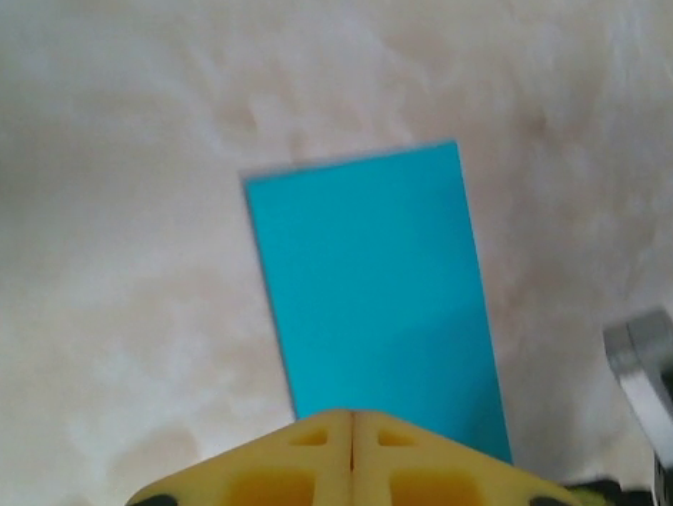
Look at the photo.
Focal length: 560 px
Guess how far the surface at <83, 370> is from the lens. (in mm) 146mm
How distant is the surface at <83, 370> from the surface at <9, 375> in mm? 17mm
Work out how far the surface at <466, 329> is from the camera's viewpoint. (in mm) 230mm
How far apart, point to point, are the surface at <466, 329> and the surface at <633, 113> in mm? 178mm
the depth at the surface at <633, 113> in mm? 310mm
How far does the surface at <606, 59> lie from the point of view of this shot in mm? 293mm
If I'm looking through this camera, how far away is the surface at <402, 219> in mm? 209mm
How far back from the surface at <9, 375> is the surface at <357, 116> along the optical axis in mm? 60mm
